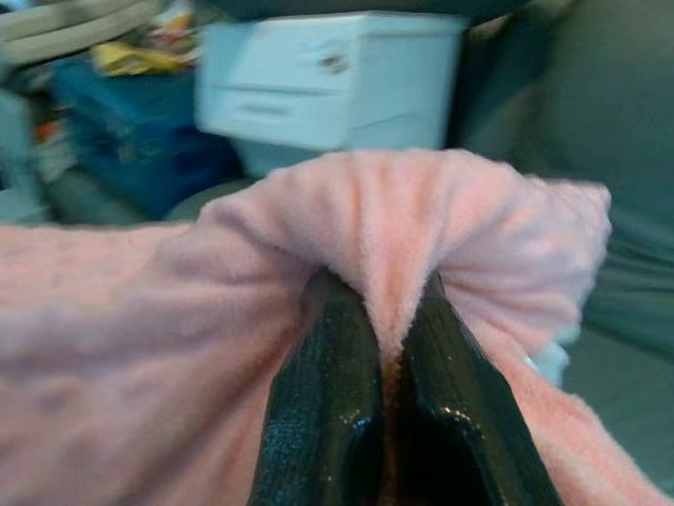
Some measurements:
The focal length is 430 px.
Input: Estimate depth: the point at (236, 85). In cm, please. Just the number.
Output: 80.6
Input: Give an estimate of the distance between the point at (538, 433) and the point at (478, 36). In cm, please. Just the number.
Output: 99.5
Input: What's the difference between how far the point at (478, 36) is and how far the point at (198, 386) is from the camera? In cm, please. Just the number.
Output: 80.5
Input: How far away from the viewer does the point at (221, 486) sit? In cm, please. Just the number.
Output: 8.8
